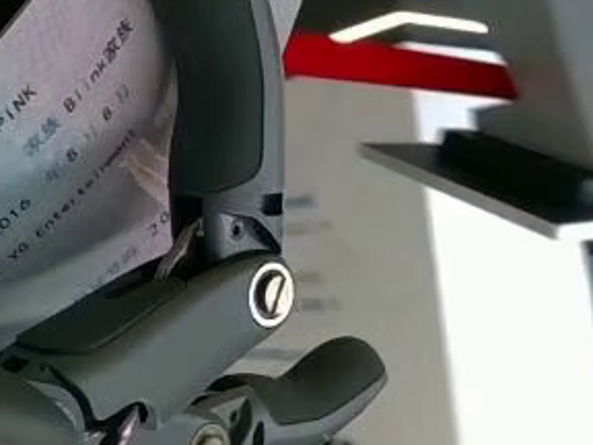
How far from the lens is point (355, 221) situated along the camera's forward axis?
3.354 m

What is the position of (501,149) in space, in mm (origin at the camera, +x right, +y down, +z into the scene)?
(265, -98, 1192)

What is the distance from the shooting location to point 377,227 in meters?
3.284

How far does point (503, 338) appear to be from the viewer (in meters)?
3.368

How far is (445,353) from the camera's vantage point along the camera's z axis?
310.9 cm

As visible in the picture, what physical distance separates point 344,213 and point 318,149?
0.927ft

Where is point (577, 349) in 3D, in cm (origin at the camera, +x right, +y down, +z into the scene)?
(111.1, 49.5, 375.4)

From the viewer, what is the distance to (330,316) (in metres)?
3.457

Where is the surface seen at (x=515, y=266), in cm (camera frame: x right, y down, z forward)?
(82.0, 15.8, 350.7)

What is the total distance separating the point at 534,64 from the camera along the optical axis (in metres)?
1.161

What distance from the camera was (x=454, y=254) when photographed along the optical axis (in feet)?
10.551

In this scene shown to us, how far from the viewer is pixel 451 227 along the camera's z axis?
3238 millimetres

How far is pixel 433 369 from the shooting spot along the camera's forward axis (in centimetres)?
314.2
